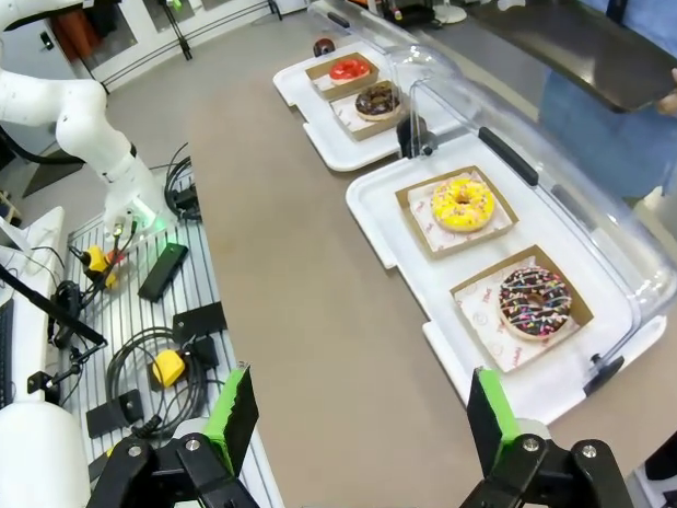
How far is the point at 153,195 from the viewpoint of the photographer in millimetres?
918

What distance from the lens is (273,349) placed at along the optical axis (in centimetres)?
52.1

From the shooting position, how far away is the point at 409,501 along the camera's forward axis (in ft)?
1.221

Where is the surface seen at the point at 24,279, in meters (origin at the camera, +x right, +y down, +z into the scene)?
(-0.887, 0.065, 0.864)

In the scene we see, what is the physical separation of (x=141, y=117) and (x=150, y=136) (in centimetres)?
42.0

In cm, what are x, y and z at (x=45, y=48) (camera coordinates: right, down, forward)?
(-274.6, -194.8, 260.0)

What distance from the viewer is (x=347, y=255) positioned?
584 mm

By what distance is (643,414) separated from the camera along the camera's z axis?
0.351 metres

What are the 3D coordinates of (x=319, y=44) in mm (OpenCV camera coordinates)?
(-47, -522, 890)

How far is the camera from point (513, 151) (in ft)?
1.180

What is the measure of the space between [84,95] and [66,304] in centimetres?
50.2

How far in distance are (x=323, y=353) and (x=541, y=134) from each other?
38.5 centimetres

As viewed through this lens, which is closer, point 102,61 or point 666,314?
point 666,314

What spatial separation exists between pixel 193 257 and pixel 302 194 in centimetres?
34.0

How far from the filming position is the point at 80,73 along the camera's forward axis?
3096mm

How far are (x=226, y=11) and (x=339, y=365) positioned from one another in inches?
160.06

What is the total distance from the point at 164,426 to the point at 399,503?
45.7cm

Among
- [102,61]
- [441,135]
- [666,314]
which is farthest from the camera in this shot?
[102,61]

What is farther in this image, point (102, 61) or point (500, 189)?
point (102, 61)

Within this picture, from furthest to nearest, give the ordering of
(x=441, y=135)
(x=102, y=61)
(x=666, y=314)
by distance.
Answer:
1. (x=102, y=61)
2. (x=441, y=135)
3. (x=666, y=314)

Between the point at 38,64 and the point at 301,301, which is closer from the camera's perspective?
the point at 301,301

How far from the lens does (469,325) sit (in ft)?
1.548

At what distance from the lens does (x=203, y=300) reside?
77.8 centimetres
